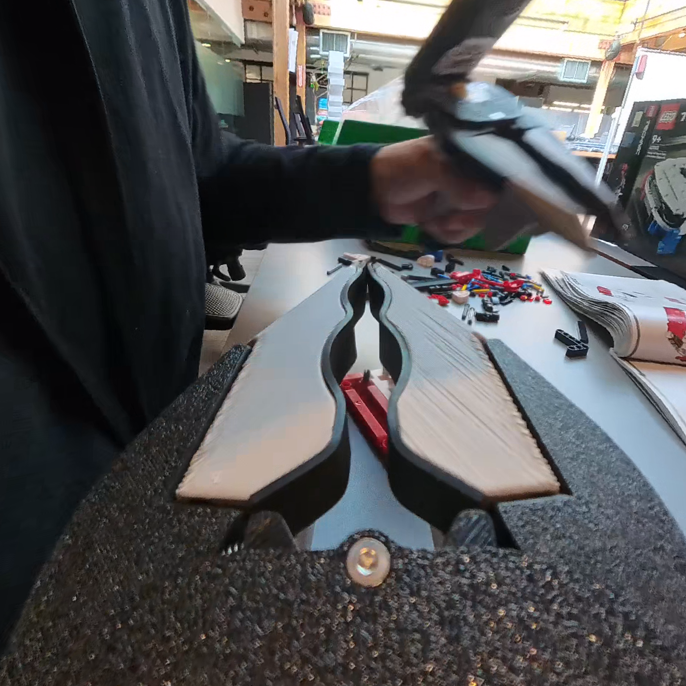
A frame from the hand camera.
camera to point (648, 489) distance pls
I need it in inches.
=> 2.5in.
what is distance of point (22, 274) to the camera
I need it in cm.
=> 14.7cm.
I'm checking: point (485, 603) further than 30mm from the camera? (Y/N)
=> Y.
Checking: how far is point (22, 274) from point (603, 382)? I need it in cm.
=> 38.1cm.
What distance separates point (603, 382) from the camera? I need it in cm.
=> 32.5cm.
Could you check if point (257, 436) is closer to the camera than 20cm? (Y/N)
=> Y.
